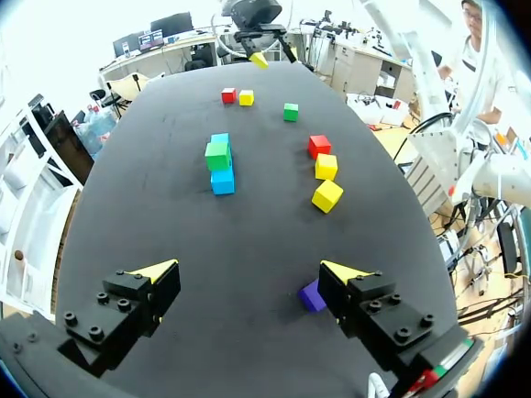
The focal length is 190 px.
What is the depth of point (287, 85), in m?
0.527
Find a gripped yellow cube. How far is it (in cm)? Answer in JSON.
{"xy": [246, 96], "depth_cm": 43.0}
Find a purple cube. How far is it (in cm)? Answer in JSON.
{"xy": [309, 294], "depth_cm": 17.2}
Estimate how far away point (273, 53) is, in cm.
229.9
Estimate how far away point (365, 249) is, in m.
0.223
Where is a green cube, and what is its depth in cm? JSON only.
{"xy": [217, 152], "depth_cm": 25.9}
